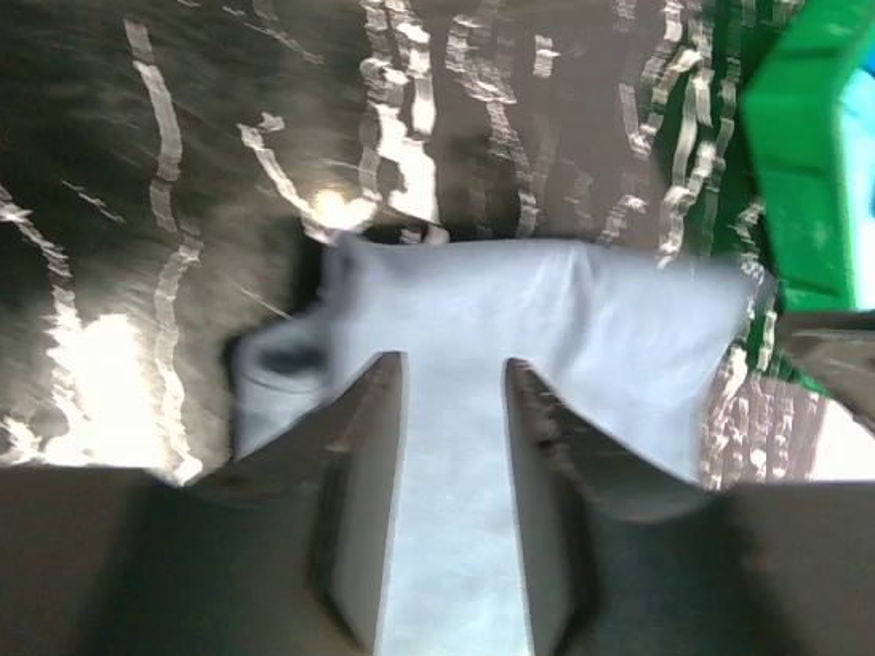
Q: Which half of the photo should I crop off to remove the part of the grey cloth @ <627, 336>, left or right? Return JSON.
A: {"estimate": "right"}
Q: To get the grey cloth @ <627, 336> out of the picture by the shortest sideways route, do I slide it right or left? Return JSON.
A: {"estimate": "right"}
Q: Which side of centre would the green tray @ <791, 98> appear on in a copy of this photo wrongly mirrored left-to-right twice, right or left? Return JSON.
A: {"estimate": "right"}
